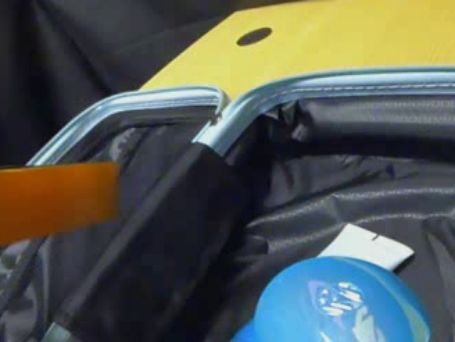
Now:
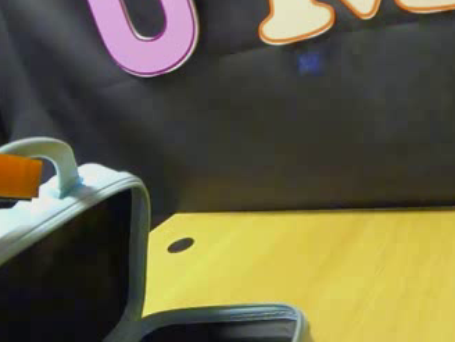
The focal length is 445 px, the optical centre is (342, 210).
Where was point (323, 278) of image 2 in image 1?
out of view
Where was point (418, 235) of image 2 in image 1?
out of view
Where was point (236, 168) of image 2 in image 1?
out of view
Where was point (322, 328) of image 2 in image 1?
out of view
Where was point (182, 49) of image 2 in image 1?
out of view
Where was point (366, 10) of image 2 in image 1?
out of view
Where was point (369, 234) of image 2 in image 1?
out of view
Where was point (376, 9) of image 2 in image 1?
out of view
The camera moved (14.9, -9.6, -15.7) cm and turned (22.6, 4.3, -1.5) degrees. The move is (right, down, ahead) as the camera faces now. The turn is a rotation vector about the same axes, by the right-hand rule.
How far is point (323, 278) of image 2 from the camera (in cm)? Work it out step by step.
In image 1: out of view, so can't triangulate
Depth by eye: about 61.2 cm
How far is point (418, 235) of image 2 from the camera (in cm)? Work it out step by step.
In image 1: out of view, so can't triangulate
Depth by eye: about 66.9 cm
